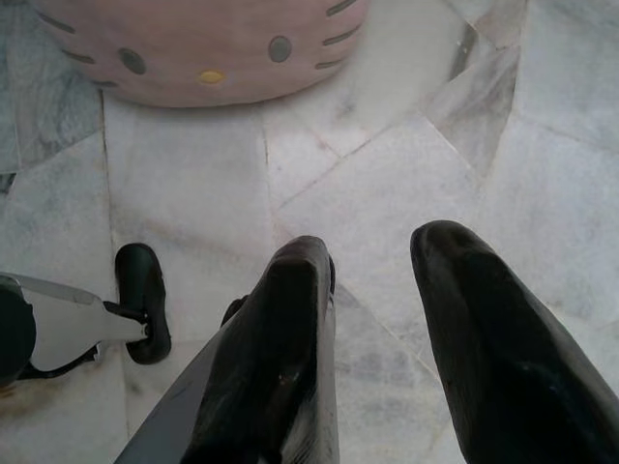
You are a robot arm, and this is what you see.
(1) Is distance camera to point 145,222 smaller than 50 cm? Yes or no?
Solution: No.
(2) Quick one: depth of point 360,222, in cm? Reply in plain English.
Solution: From where the picture was taken, point 360,222 is about 64.4 cm away.
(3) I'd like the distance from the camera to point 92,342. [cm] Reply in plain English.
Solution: The camera is separated from point 92,342 by 43.7 cm.
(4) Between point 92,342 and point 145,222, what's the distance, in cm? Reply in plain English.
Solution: The distance of point 92,342 from point 145,222 is about 24.6 cm.
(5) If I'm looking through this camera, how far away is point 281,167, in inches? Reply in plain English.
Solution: From where the picture was taken, point 281,167 is about 25.3 in away.
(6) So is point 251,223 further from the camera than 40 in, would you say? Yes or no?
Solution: No.
